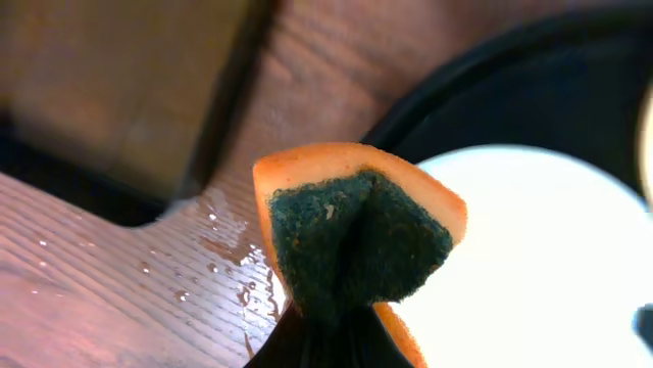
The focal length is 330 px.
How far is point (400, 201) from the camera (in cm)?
6.9
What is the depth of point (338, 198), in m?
0.069
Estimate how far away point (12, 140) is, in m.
0.209
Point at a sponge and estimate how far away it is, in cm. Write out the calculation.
Location: (363, 221)
Opposite edges: (327, 143), (397, 300)
Apparent size = sqrt((397 - 327)^2 + (300 - 143)^2) = 172 px
Actual size ≈ 3.9 cm
Distance = focal length * actual size / apparent size = 330 * 3.9 / 172 = 7.5 cm
